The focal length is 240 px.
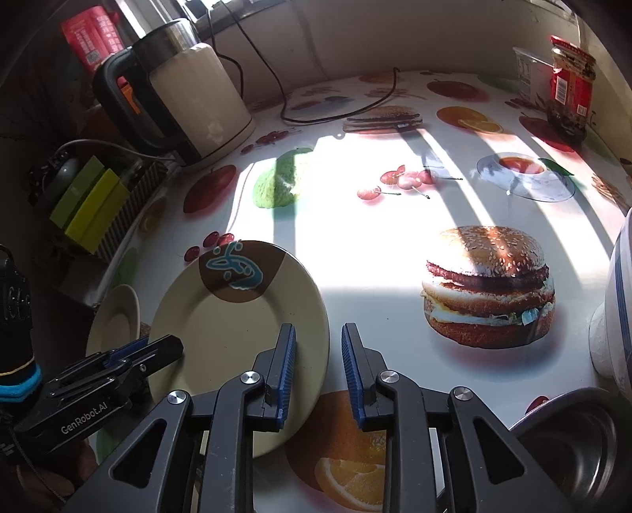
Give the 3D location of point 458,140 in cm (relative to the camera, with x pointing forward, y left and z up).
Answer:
(18.5, -14.0, 12.5)

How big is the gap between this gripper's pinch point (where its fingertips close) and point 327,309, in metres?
0.022

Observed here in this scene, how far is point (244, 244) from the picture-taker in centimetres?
16.8

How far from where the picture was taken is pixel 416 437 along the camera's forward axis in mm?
48

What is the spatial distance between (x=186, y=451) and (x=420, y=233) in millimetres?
168

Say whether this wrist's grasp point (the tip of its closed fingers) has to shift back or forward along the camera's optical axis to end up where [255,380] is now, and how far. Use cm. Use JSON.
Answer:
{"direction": "back", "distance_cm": 5.2}

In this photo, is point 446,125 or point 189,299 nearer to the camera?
point 189,299

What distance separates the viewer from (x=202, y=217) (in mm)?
245

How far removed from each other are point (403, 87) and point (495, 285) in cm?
32.9

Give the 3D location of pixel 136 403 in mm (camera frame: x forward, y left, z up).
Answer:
(155, 169, -127)

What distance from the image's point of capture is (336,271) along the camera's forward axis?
158 millimetres

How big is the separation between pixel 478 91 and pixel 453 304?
1.140ft

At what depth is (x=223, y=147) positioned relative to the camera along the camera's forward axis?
302 millimetres

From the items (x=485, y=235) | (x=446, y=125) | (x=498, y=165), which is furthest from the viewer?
(x=446, y=125)

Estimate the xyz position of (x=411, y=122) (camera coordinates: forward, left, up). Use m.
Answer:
(0.219, -0.106, 0.161)

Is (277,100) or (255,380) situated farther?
(277,100)

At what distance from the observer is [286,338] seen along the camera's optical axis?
108 millimetres

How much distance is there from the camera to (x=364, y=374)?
0.260 ft

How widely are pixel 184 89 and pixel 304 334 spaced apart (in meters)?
0.330

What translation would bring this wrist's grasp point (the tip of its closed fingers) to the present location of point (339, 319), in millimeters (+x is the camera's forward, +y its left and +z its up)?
(12, -13, 6)

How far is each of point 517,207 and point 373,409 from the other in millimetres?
175

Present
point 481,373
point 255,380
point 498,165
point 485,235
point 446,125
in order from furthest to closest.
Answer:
1. point 446,125
2. point 498,165
3. point 485,235
4. point 481,373
5. point 255,380

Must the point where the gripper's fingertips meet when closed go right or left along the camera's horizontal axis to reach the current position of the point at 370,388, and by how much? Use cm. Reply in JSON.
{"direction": "right", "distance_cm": 1.7}

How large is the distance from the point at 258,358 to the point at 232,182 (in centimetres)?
22.7

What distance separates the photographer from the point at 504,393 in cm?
8.7

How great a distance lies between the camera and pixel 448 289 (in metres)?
0.127

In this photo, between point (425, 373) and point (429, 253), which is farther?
point (429, 253)
